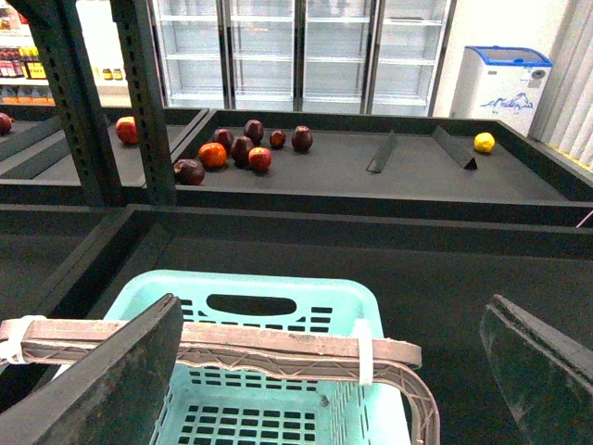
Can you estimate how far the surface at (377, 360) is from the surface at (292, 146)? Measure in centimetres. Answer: About 127.9 cm.
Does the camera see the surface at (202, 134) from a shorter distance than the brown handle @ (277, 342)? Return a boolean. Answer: False
